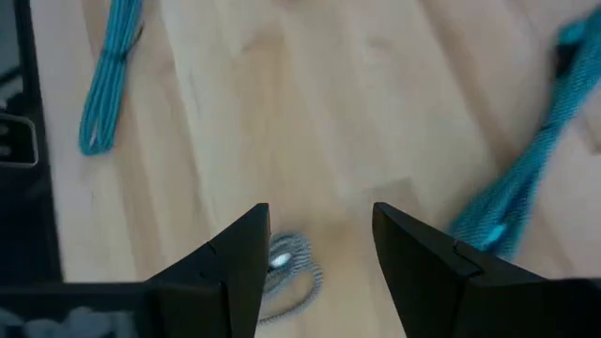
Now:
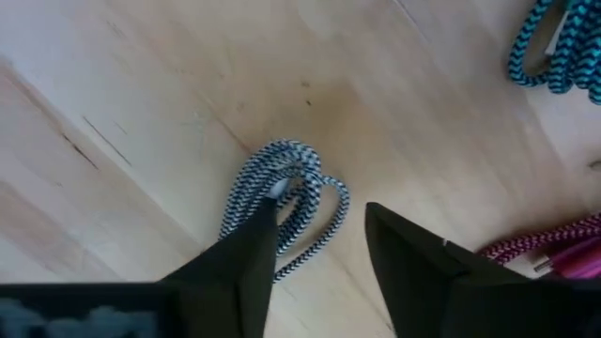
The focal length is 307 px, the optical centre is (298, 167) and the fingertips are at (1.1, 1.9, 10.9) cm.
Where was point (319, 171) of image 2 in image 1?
[307, 256]
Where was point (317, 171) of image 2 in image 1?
[306, 255]
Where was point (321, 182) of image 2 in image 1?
[304, 265]
